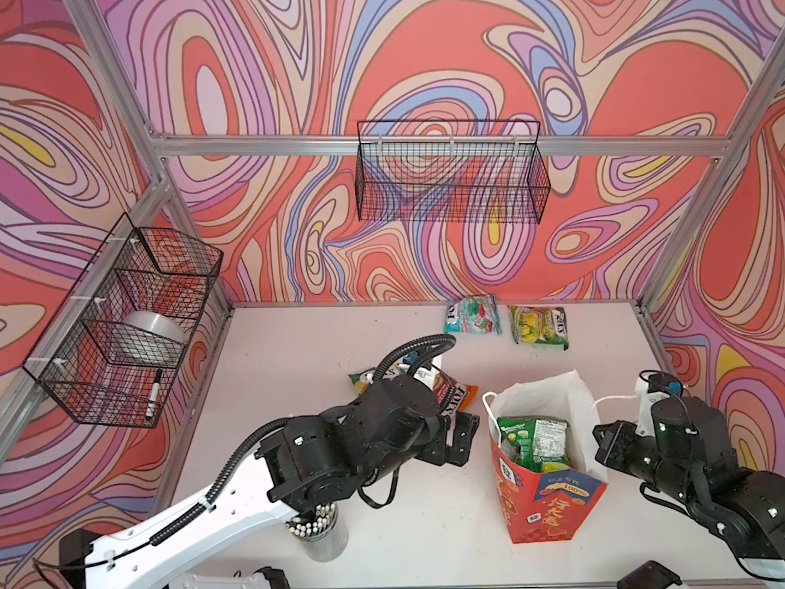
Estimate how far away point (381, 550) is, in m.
0.827
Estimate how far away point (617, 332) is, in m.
1.196
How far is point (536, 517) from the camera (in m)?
0.760
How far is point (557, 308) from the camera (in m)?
1.200
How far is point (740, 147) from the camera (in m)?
0.915
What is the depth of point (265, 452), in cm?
42.7
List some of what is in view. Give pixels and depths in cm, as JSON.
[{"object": "yellow green lemon snack bag", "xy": [531, 325], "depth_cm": 114.6}, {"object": "teal mint snack bag", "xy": [478, 314], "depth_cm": 117.1}, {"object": "white tape roll", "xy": [144, 337], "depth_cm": 71.1}]
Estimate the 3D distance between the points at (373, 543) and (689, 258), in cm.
100.2
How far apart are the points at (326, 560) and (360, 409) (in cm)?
50.4
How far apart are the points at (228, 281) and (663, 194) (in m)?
1.126
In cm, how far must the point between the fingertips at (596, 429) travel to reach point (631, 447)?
11.1
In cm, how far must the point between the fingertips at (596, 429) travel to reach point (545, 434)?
11.7
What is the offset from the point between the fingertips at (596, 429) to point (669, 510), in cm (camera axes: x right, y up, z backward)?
1.7, -6.5, 17.1
